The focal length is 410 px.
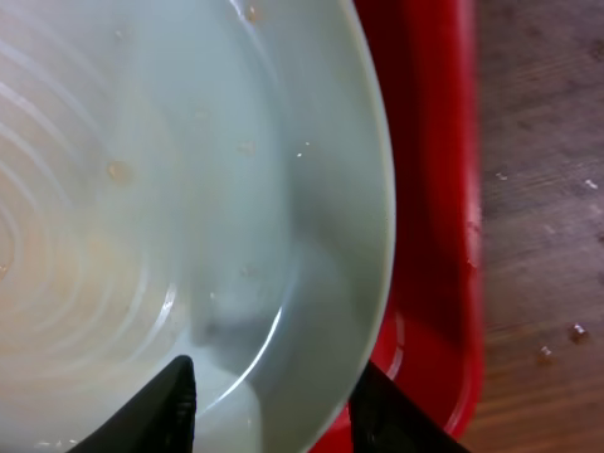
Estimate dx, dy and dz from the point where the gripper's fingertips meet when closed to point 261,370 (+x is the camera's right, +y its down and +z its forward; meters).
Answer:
(-0.003, 0.003, 0.011)

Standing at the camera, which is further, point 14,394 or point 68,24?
point 14,394

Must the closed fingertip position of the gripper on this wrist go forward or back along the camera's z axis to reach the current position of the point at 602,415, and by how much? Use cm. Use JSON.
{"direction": "forward", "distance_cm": 3.7}

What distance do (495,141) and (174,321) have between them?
0.08m

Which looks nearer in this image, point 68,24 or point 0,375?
point 68,24

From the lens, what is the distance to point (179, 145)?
82 millimetres

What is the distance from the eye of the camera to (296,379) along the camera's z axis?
0.10 m

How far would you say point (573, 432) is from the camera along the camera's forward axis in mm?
134

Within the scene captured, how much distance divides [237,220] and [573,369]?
0.10 m

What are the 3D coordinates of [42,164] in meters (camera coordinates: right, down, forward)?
(-0.054, -0.013, 0.081)

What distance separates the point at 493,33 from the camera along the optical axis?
0.08 meters

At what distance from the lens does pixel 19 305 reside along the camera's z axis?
9.4cm

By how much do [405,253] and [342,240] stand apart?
0.02m

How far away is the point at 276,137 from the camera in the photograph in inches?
3.26

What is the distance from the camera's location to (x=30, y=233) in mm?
87

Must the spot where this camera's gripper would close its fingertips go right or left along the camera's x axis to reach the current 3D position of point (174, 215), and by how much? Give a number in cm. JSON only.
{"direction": "left", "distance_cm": 2.1}

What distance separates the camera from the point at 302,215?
0.09 m

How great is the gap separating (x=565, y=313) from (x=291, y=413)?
76 mm

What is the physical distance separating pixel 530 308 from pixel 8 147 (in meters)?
0.13

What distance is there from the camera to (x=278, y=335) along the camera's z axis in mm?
101

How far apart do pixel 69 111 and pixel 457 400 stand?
110 mm

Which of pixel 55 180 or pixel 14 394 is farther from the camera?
pixel 14 394

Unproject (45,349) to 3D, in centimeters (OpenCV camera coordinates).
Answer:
(-6.6, 3.2, 10.0)

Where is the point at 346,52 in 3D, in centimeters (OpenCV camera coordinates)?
(0.8, -3.2, 7.5)

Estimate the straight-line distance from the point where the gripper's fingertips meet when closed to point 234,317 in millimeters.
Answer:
16
